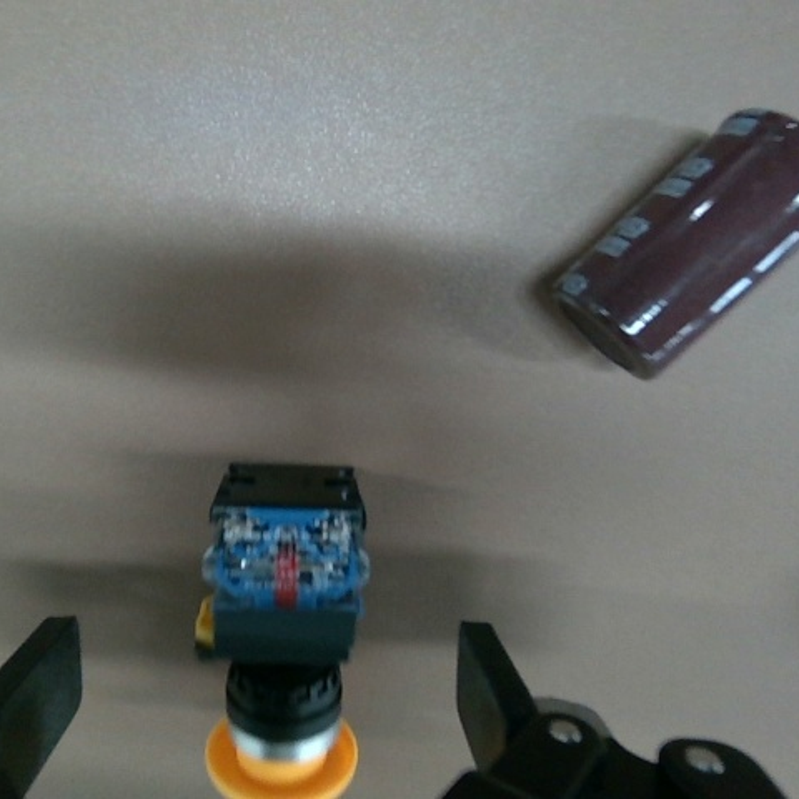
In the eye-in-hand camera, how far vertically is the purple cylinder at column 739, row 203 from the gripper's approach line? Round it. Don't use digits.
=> Up: ten centimetres.
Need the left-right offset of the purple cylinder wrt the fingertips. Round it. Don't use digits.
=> Right: nine centimetres.
